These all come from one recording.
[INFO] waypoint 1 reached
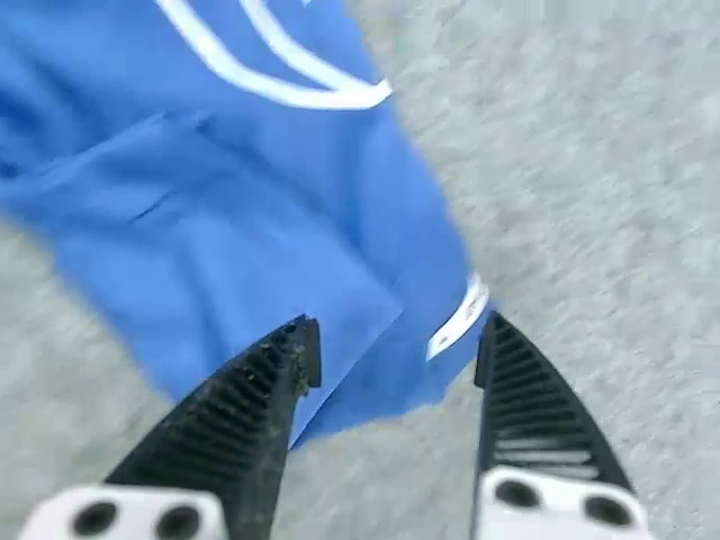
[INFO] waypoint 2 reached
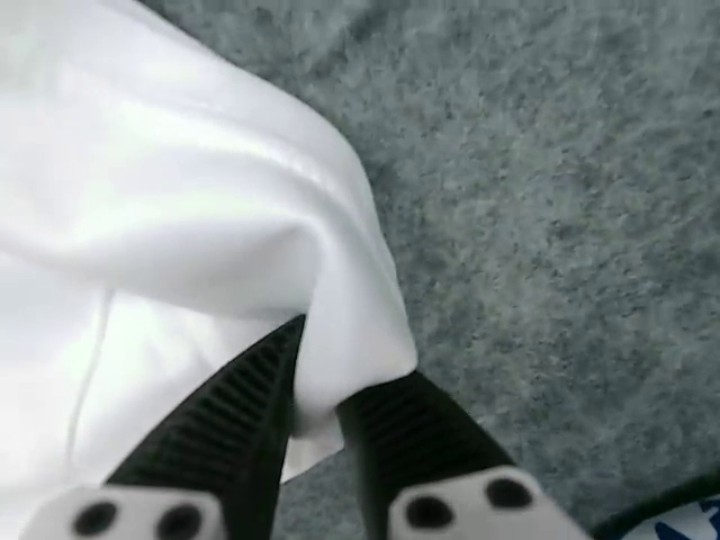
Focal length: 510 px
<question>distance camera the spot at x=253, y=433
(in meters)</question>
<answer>0.091</answer>
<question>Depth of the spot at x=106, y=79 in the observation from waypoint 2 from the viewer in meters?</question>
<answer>0.092</answer>
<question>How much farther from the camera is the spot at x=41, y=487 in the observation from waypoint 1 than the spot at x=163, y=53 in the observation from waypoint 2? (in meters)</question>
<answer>0.110</answer>
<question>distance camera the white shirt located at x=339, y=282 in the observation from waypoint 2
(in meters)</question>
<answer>0.100</answer>
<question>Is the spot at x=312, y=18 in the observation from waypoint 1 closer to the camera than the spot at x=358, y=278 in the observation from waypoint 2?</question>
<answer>no</answer>
